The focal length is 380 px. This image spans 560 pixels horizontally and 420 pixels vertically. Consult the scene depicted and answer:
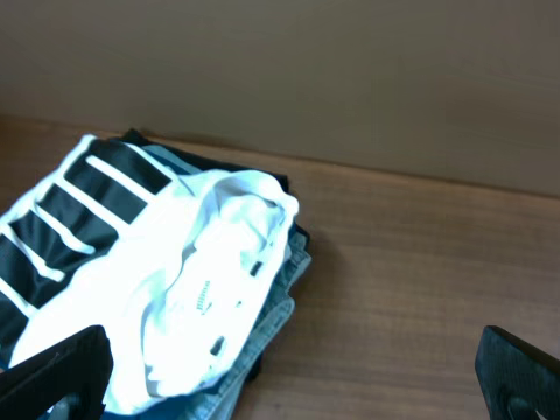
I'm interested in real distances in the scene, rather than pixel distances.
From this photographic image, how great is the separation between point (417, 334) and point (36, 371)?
1.209 ft

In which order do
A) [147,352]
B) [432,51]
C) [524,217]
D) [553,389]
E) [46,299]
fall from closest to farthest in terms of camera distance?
1. [553,389]
2. [147,352]
3. [46,299]
4. [432,51]
5. [524,217]

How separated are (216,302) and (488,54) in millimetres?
281

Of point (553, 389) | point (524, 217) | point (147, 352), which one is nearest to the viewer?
point (553, 389)

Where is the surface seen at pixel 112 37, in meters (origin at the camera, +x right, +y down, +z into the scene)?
(-0.159, -0.164, 0.366)

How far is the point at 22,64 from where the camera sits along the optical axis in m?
0.432

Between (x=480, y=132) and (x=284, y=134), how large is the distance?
210 millimetres

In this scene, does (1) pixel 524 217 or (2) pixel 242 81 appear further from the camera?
(1) pixel 524 217

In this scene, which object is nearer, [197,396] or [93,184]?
[197,396]

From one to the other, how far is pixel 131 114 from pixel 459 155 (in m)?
0.392

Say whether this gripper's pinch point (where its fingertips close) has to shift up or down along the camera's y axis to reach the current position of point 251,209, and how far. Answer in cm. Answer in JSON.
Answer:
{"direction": "up", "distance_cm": 3.4}

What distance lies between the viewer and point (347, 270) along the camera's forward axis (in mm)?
411

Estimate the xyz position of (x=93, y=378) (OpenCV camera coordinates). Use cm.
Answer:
(-4.3, 3.9, 9.0)

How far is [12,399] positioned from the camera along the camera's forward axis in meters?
0.065

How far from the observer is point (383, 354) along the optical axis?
36.9 centimetres

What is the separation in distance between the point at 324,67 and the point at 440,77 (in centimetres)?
10.2

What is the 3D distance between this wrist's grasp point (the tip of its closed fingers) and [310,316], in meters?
0.306

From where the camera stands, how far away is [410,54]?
30.9cm

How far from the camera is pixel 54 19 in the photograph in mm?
361

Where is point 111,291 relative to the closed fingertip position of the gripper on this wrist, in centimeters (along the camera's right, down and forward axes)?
(-11.9, 2.2, 16.9)

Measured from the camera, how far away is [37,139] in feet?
1.712

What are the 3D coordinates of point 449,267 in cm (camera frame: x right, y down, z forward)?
(18.6, 6.3, 40.6)

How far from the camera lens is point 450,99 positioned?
342 mm

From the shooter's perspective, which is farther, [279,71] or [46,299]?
[279,71]

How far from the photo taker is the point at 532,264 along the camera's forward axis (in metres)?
0.402

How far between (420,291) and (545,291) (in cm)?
13.4

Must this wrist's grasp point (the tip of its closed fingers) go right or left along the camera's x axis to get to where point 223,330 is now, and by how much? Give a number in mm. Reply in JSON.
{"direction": "left", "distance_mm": 40}
